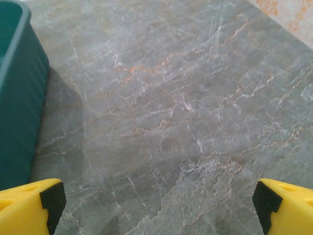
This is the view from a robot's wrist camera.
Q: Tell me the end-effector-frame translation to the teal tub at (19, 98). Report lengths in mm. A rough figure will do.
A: Left by 106 mm, up by 22 mm and forward by 67 mm
